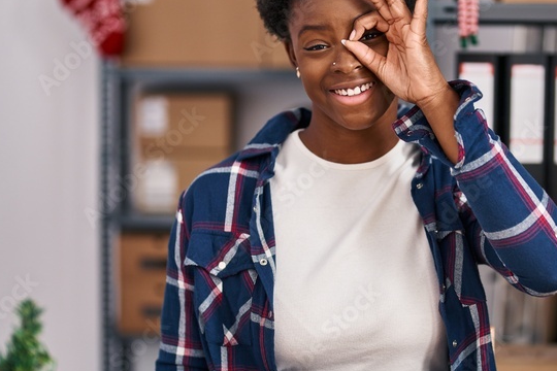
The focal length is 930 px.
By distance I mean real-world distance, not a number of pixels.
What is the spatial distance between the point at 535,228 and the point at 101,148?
1879 millimetres

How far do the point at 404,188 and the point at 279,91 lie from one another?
62.8 inches

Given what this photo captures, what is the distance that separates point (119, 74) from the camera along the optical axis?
8.67ft

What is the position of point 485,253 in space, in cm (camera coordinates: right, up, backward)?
(28, -9, -124)

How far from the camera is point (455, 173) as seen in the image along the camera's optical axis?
1.05 meters

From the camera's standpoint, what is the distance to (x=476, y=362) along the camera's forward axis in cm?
125

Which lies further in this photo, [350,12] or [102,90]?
[102,90]

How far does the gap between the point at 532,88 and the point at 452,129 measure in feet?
2.53

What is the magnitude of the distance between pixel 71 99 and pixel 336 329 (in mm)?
1930

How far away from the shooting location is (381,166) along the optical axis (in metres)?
1.35

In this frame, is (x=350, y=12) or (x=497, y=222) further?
(x=350, y=12)

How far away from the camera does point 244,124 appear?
2901 millimetres

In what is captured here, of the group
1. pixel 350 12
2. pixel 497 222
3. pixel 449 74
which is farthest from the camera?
pixel 449 74

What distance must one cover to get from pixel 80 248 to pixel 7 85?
562mm

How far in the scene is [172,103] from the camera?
2.65 meters

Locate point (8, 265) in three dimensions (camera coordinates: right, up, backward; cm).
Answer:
(-86, -26, -307)

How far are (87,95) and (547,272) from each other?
83.5 inches

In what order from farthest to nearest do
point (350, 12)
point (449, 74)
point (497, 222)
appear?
point (449, 74) → point (350, 12) → point (497, 222)

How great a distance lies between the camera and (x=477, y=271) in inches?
49.5

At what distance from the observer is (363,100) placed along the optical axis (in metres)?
1.28

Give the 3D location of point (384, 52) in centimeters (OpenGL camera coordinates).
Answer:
(14, 18, -125)

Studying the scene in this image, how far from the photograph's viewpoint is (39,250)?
3049mm

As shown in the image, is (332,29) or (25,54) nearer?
(332,29)
